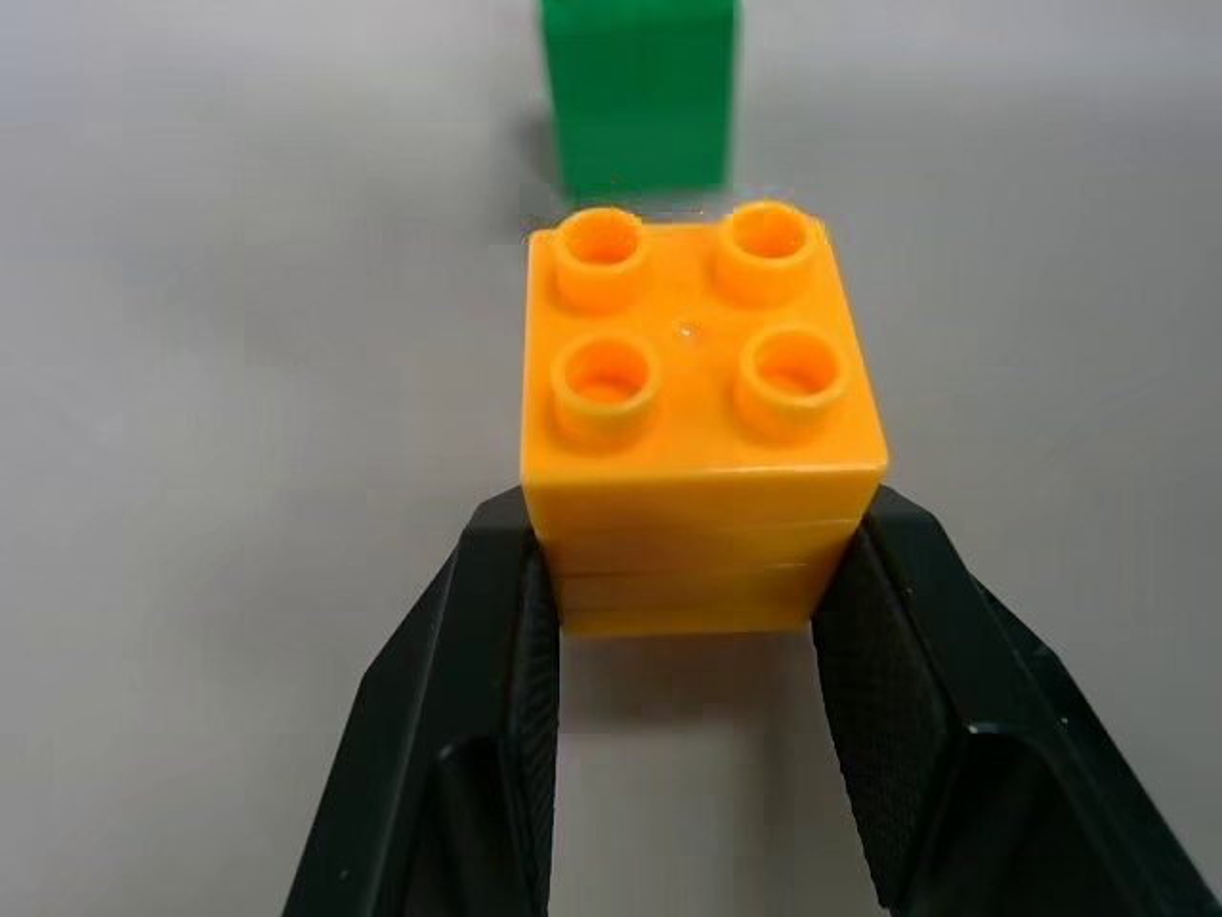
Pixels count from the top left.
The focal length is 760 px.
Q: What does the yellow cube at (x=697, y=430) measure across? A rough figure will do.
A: 3 centimetres
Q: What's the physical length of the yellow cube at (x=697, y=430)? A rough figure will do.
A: 5 centimetres
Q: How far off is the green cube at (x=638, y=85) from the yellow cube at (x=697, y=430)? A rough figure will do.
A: 8 centimetres
